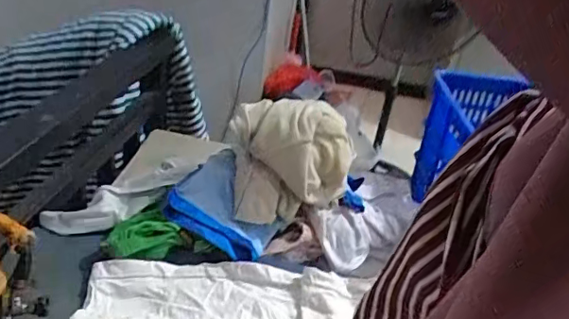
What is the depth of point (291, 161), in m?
0.763
